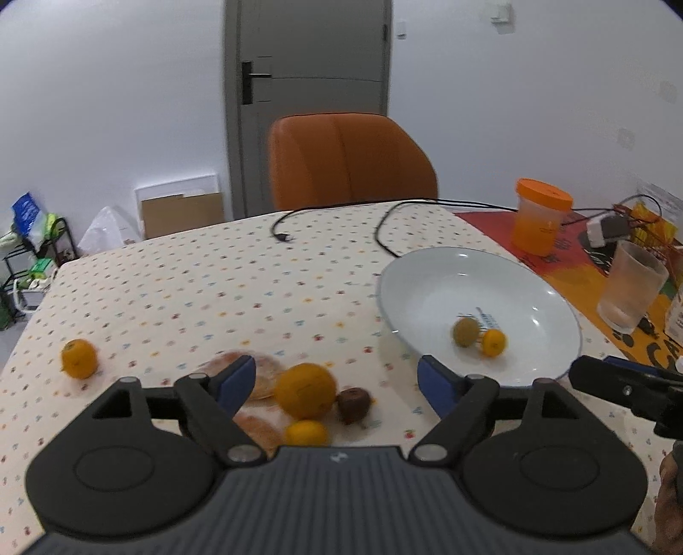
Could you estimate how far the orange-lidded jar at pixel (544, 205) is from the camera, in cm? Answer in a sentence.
The z-distance from the camera to the orange-lidded jar at pixel (544, 205) is 39.5 cm.
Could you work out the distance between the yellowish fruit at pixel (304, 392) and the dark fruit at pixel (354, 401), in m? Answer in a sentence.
distance from the yellowish fruit at pixel (304, 392) to the dark fruit at pixel (354, 401) is roughly 0.036 m
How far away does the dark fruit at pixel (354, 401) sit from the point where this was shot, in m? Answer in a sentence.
The dark fruit at pixel (354, 401) appears at a camera distance of 0.208 m.
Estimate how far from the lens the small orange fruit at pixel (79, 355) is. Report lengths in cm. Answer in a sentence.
The small orange fruit at pixel (79, 355) lies at roughly 20.9 cm from the camera.
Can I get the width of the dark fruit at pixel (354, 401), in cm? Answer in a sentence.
The physical width of the dark fruit at pixel (354, 401) comes out to 2.4 cm.
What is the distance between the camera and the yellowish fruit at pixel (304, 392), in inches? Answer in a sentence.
The distance between the lens and the yellowish fruit at pixel (304, 392) is 7.8 in.
